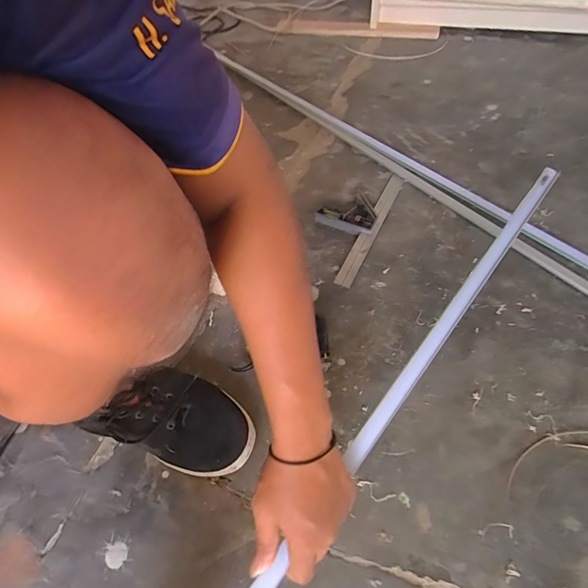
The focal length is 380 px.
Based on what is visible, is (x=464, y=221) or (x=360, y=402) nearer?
(x=360, y=402)

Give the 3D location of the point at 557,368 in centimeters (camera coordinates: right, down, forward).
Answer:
(35.1, 9.9, 50.8)

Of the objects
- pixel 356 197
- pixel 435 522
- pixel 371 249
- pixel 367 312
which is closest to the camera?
pixel 435 522

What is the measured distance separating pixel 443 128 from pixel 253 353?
763mm

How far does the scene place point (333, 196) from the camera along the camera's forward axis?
726 millimetres

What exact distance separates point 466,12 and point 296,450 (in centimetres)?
131.9

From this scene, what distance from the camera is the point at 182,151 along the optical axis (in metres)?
0.200

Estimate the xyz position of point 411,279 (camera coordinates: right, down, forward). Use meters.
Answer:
(0.187, -0.023, 0.605)

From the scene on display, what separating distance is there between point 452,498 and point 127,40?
49.3 cm

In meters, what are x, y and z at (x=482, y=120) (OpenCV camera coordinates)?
(0.424, -0.391, 0.857)

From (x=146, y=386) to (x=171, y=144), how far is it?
34.3cm

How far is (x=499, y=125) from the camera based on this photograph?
0.829 m

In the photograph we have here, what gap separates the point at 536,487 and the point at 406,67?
1.024 m

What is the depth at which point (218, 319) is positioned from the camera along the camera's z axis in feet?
1.933

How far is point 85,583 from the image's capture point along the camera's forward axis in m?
0.404

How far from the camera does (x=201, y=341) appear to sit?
558 millimetres

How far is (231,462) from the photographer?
17.20 inches

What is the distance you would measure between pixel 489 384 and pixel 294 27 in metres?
1.206

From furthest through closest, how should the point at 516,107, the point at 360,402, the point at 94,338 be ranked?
1. the point at 516,107
2. the point at 360,402
3. the point at 94,338

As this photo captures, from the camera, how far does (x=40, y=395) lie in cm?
17.3

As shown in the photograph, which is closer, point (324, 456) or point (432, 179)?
point (324, 456)

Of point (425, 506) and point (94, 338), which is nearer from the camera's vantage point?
point (94, 338)

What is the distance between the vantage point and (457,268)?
1.978 feet
